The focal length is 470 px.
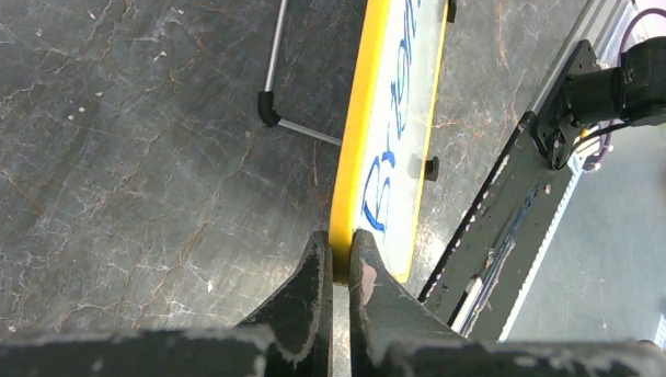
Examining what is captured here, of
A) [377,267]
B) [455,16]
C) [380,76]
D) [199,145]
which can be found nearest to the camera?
[377,267]

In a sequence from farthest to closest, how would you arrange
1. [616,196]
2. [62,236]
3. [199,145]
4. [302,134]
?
1. [616,196]
2. [302,134]
3. [199,145]
4. [62,236]

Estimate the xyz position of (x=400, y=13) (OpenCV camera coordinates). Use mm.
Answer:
(23, -60, 160)

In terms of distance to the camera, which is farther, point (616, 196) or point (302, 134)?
point (616, 196)

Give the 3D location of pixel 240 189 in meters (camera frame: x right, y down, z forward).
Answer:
(-0.063, 0.000, 0.327)

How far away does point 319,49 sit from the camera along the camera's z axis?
37.0cm

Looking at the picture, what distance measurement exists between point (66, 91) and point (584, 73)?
555mm

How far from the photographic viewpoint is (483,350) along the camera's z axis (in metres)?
0.033

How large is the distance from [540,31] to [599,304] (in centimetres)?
37.1

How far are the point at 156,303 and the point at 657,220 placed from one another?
2.636 ft

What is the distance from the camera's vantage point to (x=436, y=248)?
1.452 feet

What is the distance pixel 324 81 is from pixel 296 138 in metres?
0.054

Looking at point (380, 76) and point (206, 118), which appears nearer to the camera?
point (380, 76)

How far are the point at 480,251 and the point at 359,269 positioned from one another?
0.401 m

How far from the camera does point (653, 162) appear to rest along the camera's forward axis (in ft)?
2.505

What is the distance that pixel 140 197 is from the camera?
28.8 cm

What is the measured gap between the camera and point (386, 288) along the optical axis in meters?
0.096

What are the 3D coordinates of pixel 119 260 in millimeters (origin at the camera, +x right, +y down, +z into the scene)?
(-124, 42, 281)

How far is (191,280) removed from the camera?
0.305 meters

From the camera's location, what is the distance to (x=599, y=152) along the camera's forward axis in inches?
24.50

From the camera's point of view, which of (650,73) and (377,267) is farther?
(650,73)

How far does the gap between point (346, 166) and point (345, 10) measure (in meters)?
0.293

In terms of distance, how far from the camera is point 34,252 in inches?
10.09
